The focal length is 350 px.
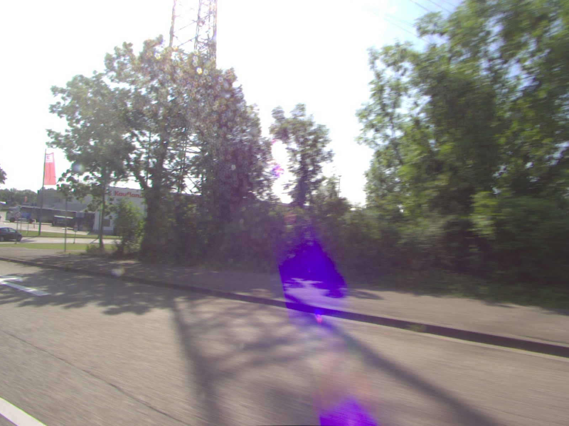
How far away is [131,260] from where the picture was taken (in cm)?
1382

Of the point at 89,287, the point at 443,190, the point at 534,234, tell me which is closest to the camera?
the point at 534,234

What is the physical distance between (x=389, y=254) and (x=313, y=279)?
6.35ft

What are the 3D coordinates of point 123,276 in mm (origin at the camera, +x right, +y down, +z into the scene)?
(-4333, 1649, 9489)

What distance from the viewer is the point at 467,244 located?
7.75 metres

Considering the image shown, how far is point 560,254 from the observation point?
6086 millimetres

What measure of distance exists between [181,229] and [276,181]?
3963mm

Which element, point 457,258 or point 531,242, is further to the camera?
point 457,258

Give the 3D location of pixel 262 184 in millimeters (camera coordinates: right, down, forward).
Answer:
(-848, -1061, 13743)

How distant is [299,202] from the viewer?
11.4 m

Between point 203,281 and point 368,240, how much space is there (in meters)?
4.11

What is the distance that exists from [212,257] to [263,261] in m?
2.21

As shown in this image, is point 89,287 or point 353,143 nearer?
point 89,287

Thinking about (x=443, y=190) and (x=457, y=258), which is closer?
(x=457, y=258)

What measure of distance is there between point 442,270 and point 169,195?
33.4ft

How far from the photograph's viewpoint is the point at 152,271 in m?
10.5

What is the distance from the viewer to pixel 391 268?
8.13 m

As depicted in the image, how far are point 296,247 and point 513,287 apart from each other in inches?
201

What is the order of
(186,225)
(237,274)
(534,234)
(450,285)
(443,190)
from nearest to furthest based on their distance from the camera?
1. (534,234)
2. (450,285)
3. (443,190)
4. (237,274)
5. (186,225)

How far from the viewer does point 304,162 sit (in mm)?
11617

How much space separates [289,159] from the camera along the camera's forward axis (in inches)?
488

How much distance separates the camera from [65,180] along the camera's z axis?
18.5 metres

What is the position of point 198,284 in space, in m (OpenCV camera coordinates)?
(-1.95, 1.57, 8.00)
